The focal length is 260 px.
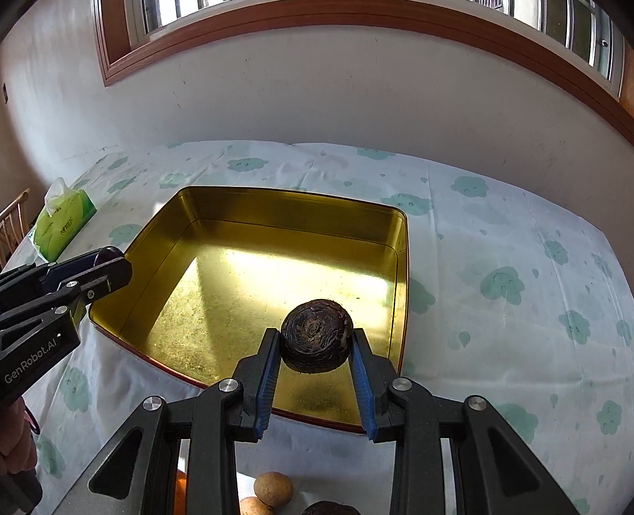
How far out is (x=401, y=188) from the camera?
321 mm

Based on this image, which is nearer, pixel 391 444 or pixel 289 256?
pixel 391 444

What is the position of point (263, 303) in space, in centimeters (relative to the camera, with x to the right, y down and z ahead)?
(-4.5, 3.9, 21.2)

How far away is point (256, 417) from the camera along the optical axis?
6.6 centimetres

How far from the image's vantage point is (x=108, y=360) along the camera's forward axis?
6.57 inches

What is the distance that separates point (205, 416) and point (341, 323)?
0.069 metres

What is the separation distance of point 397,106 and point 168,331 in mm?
514

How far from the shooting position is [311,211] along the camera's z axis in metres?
0.241

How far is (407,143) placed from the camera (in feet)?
1.549

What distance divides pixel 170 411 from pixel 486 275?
0.277 m

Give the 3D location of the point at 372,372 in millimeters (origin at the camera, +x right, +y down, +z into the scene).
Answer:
(19, 40, 82)

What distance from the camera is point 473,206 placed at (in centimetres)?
30.0

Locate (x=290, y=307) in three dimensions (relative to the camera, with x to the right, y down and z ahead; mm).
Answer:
(-22, 41, 209)

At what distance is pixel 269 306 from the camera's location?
0.690 feet

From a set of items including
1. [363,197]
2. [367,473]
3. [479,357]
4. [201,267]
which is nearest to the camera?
[367,473]

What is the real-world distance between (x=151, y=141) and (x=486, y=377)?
94.8 centimetres

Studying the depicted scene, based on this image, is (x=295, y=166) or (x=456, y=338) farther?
(x=295, y=166)

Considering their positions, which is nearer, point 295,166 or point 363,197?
point 363,197

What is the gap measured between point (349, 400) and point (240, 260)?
161 millimetres

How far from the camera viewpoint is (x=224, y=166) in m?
0.378

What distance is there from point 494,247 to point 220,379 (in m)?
0.310

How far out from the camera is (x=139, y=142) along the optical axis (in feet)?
2.153

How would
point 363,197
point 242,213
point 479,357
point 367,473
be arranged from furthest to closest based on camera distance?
point 363,197
point 242,213
point 479,357
point 367,473
